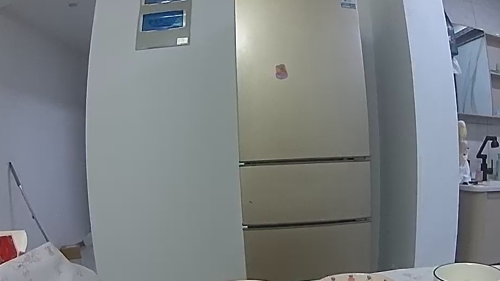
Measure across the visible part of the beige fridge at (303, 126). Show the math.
True size: about 51.3 cm
Edge pixels: (238, 129), (368, 124)
Apparent size = sqrt((368 - 238)^2 + (129 - 124)^2) = 130 px
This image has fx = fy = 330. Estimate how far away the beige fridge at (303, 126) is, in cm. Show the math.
Depth = focal length * true size / apparent size = 330 * 51.3 / 130 = 130.2 cm
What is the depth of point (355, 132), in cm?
128.0
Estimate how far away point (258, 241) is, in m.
1.288
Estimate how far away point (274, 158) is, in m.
1.267
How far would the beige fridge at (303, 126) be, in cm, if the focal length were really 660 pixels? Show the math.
Depth = focal length * true size / apparent size = 660 * 51.3 / 130 = 260.4 cm
